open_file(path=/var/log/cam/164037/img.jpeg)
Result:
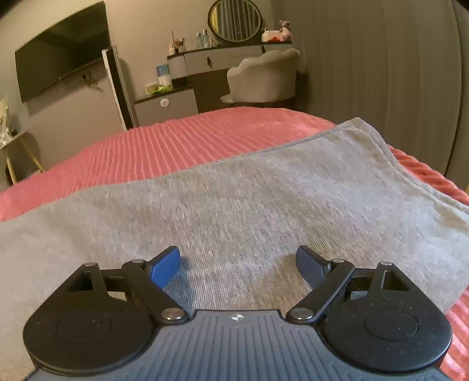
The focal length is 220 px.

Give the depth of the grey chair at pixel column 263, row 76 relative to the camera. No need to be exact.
Estimated at 1.2 m.
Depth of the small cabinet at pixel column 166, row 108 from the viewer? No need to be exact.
Maybe 1.4 m.
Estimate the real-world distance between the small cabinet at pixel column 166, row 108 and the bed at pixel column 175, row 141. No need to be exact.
Estimated: 1.2 m.
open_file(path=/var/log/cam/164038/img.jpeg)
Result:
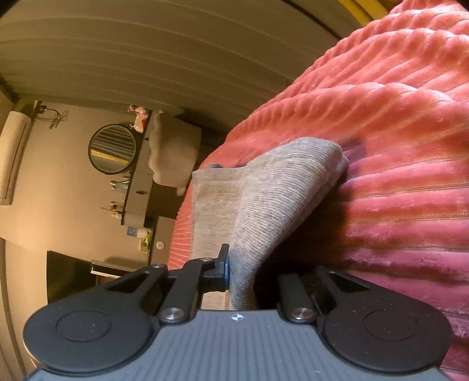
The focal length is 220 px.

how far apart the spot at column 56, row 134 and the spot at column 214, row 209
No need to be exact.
Roughly 2.4 m in a straight line.
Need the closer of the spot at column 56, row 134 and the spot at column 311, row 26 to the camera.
Going with the spot at column 311, row 26.
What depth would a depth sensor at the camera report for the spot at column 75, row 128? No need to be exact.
I'd say 1.7 m.
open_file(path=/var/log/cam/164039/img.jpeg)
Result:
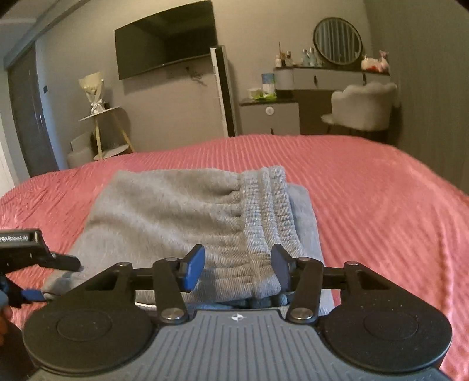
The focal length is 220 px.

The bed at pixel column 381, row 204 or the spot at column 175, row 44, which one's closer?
The bed at pixel column 381, row 204 sits closer.
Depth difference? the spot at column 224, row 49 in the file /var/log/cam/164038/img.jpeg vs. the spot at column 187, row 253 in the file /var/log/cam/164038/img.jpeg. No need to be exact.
by 0.4 m
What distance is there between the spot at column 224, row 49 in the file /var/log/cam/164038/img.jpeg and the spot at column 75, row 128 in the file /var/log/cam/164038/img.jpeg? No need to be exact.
Roughly 1.8 m in a straight line.
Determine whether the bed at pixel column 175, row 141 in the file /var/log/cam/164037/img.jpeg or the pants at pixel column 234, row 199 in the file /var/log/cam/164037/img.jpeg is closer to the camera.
The pants is closer to the camera.
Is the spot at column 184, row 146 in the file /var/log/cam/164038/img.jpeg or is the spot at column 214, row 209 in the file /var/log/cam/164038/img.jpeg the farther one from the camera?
The spot at column 184, row 146 in the file /var/log/cam/164038/img.jpeg is deeper.
